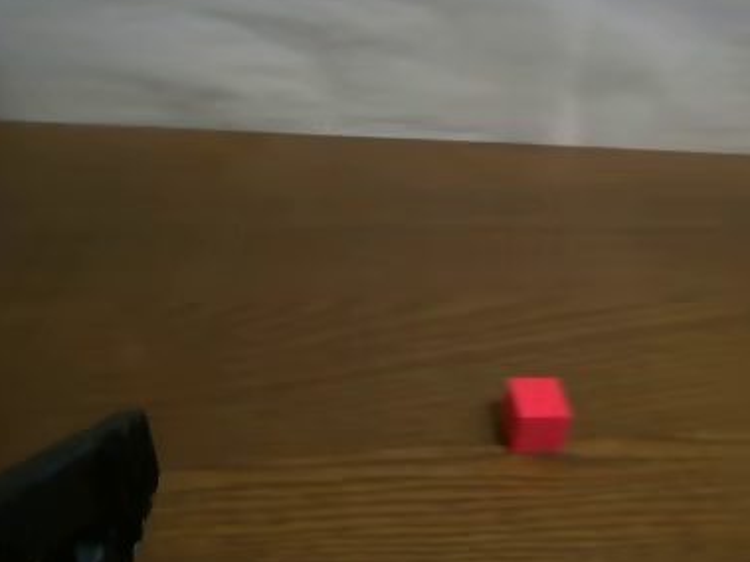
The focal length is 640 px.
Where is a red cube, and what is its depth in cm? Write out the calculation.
Pixel: (537, 406)
Edges: (538, 378), (538, 452)
Span in pixels = 452 - 378 = 74 px
True span ~ 3.6 cm
Depth = focal length * true span / span in pixels = 640 * 3.6 / 74 = 31.1 cm
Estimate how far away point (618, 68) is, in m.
0.652
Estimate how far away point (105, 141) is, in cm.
56.6
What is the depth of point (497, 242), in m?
0.499
